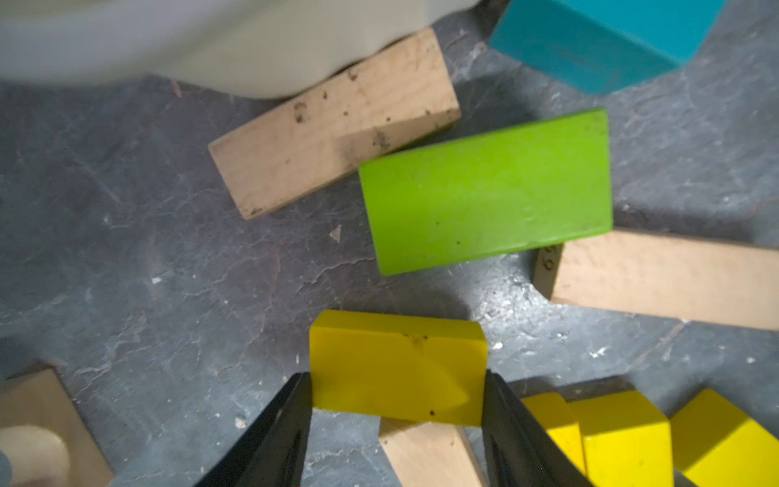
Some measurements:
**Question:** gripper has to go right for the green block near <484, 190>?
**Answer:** Yes

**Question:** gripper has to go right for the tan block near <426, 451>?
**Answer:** Yes

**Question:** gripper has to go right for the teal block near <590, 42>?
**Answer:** Yes

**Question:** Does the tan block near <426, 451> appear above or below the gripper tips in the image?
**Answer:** The tan block near <426, 451> appears below the gripper tips in the image.

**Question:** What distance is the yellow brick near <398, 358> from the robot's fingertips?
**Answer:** 16 mm in a straight line.

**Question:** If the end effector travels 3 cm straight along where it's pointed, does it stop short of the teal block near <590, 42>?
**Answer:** No

